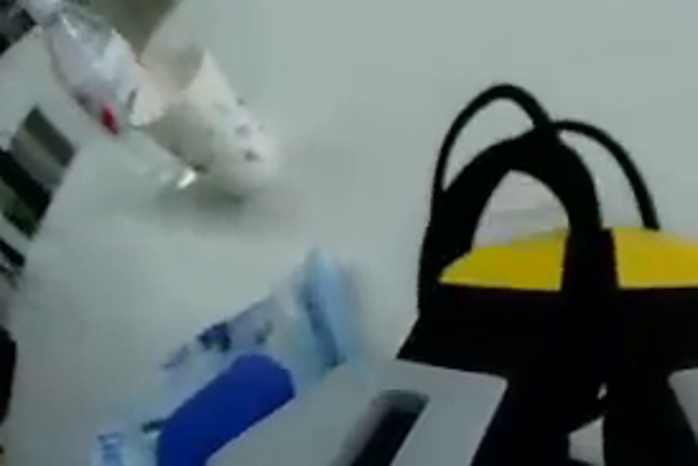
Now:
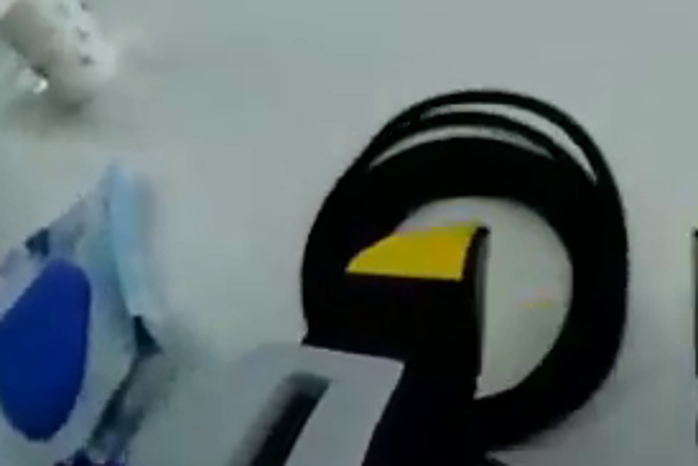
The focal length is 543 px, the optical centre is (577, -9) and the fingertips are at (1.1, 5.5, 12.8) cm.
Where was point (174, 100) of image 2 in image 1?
[352, 191]
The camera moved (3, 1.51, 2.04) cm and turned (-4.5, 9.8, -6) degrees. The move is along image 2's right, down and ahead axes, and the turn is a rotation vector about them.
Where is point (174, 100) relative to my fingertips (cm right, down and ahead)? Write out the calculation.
Same point in image 1: (352, 191)
Lens distortion: too large to triangulate
Estimated depth ≈ 21.4 cm
Right of the camera ≈ -20.4 cm
Down from the camera ≈ 5.5 cm
From the fingertips = (right, down, depth) − fingertips = (-20.4, 5.5, 21.4) − (1.1, 5.5, 12.8) = (-21.5, 0.0, 8.6) cm
Between the fingers? no
